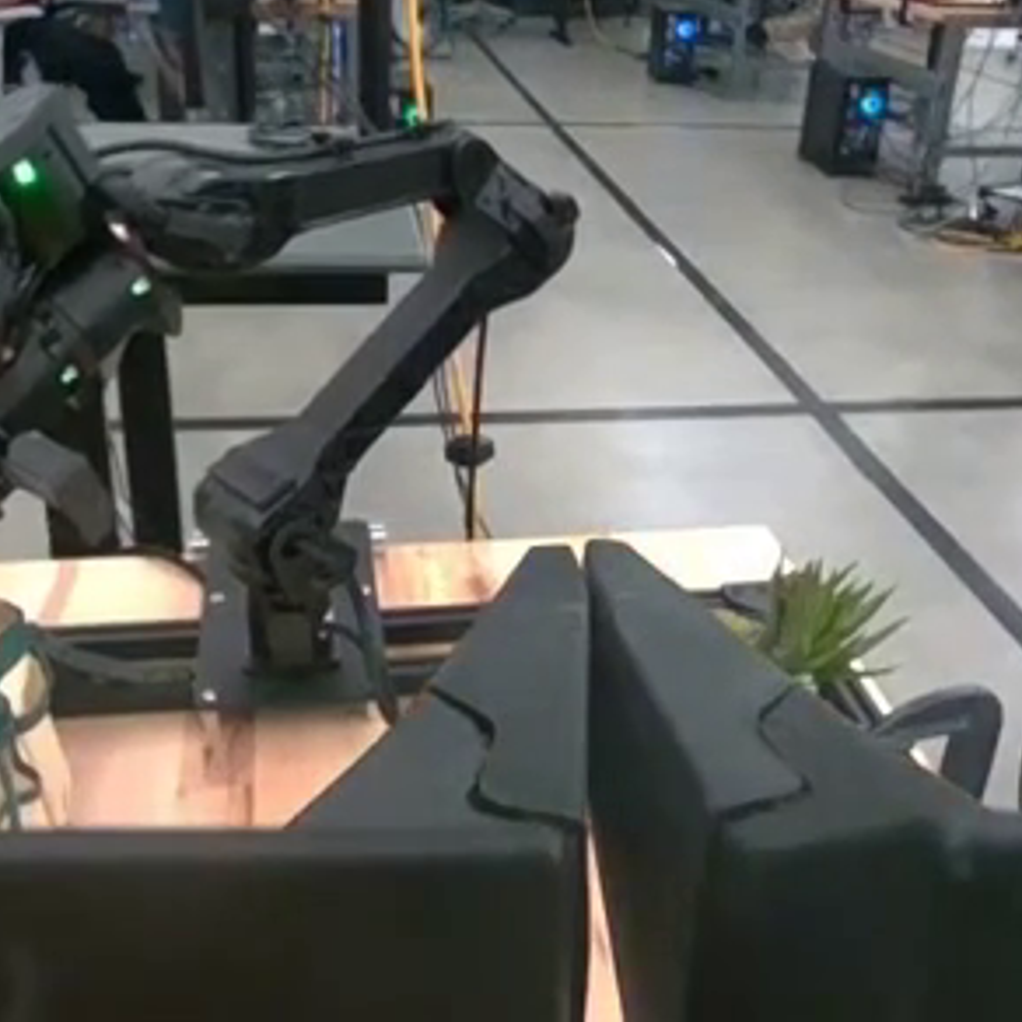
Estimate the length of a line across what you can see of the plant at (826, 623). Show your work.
Physical size: about 7.1 cm
Edge pixels: (776, 576), (863, 657)
Size in pixels = sqrt((863 - 776)^2 + (657 - 576)^2) = 119 px
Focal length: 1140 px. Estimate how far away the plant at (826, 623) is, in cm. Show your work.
Distance from the camera = focal length * physical size / size in pixels = 1140 * 7.1 / 119 = 68.0 cm
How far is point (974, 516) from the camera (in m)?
2.674
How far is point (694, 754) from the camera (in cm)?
6.9
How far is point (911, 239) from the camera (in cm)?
457.2
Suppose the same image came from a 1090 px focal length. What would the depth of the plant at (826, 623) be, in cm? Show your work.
Distance from the camera = focal length * physical size / size in pixels = 1090 * 7.1 / 119 = 65.0 cm
